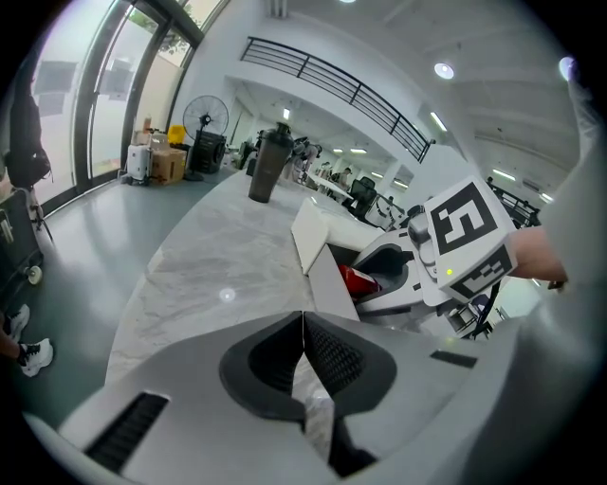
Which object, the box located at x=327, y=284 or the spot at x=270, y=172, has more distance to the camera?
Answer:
The spot at x=270, y=172.
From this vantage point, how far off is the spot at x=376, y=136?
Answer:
Around 3.150 meters.
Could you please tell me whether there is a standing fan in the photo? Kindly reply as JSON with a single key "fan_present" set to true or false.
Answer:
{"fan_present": true}
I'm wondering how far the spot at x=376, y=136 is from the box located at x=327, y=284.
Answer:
Around 4.661 meters.
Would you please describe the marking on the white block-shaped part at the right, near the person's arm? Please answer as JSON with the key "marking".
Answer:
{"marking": "black-and-white square fiducial marker patterns"}
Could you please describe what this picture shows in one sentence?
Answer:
A fisheye view from a gripper with black jaws looks over a pale marbled table with a dark bottle and an open white box holding something red, while another gripper device is held at the right in a bright, open office space.
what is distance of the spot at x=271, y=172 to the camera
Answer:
Around 0.354 meters.
